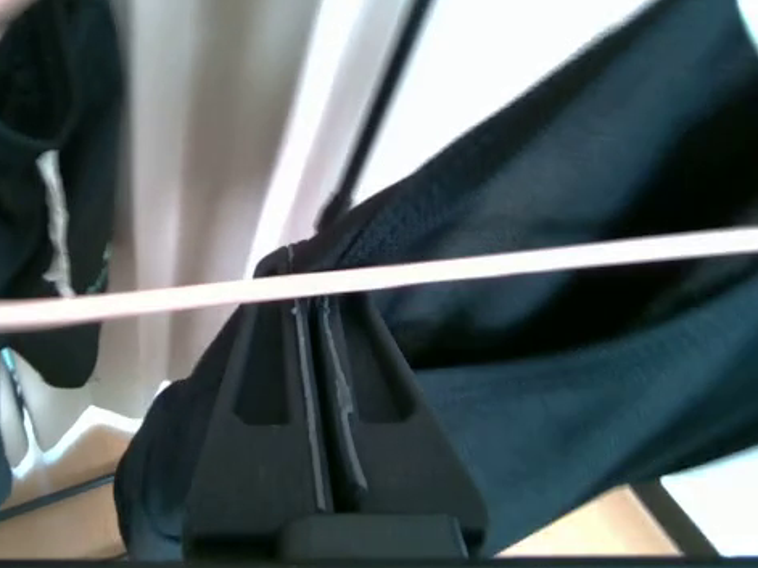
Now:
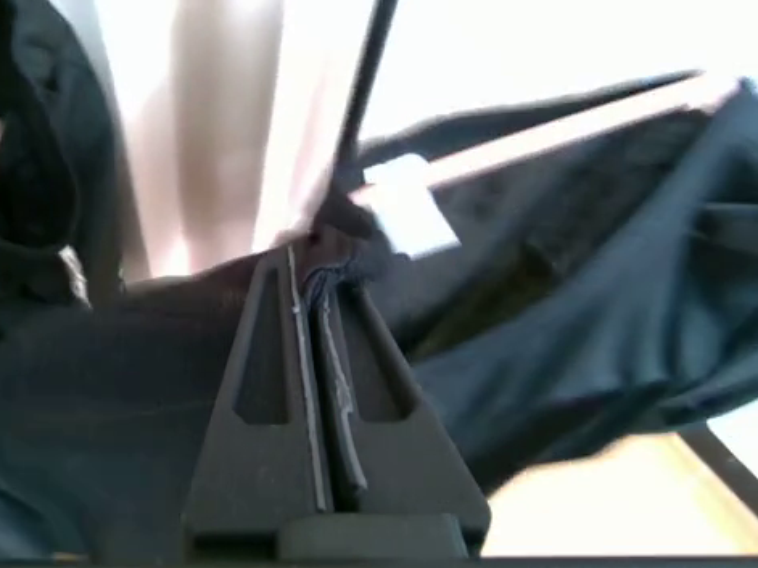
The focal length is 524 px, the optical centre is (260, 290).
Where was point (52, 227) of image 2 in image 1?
[40, 134]
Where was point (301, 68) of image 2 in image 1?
[326, 69]
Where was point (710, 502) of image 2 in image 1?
out of view
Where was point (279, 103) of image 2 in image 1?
[298, 105]
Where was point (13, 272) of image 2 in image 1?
out of view
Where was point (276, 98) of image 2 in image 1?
[295, 99]
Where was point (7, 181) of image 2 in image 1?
out of view
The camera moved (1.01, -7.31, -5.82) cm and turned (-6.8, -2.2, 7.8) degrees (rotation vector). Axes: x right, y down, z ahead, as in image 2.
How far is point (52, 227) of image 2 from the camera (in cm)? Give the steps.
Same point in image 1: (40, 134)
Lens distortion: small
With the camera's turn undone = (40, 134) rotated by (6.8, 2.2, -7.8) degrees = (31, 98)
Disparity in y = 98 - 227 = -129 px
Pixels from centre = 98 - 290 = -192 px
Depth = (focal length * move down - pixels from centre * move ahead) / disparity = (524 * (-7.31) - (-192) * (-5.82)) / (-129) = (-3830.44 - 1117.44) / (-129) = -4947.88 / (-129) = 38.4 cm
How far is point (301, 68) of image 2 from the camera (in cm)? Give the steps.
Same point in image 1: (326, 69)
Lens distortion: small
With the camera's turn undone = (326, 69) rotated by (6.8, 2.2, -7.8) degrees = (314, -19)
Disparity in y = -19 - 68 = -87 px
Pixels from centre = -19 - 290 = -309 px
Depth = (focal length * move down - pixels from centre * move ahead) / disparity = (524 * (-7.31) - (-309) * (-5.82)) / (-87) = (-3830.44 - 1798.38) / (-87) = -5628.82 / (-87) = 64.7 cm
